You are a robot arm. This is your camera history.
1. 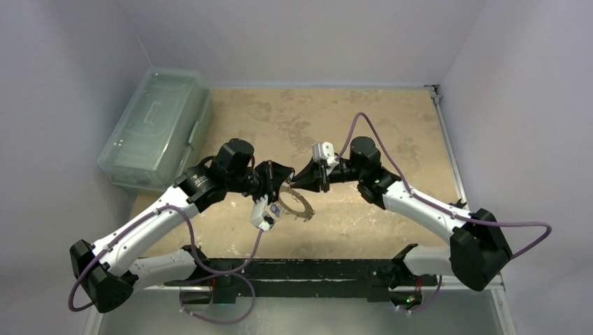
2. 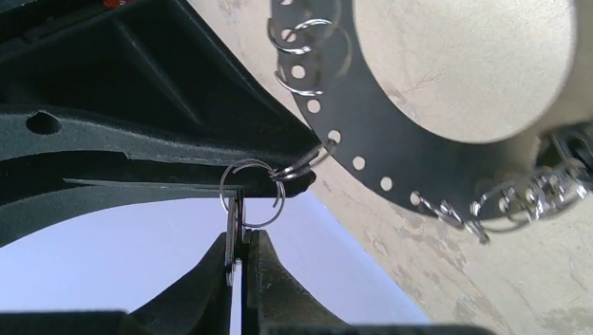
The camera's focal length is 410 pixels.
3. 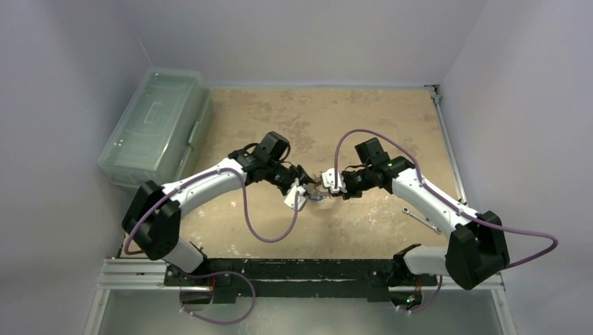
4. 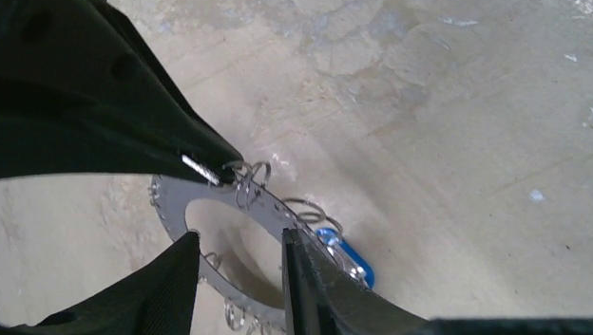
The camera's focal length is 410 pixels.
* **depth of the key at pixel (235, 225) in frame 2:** 0.133 m
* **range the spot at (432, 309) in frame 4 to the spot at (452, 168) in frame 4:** 0.078 m
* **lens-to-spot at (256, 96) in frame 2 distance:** 0.133 m
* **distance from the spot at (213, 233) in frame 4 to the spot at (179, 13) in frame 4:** 0.183 m
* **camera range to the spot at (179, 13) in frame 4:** 0.333 m
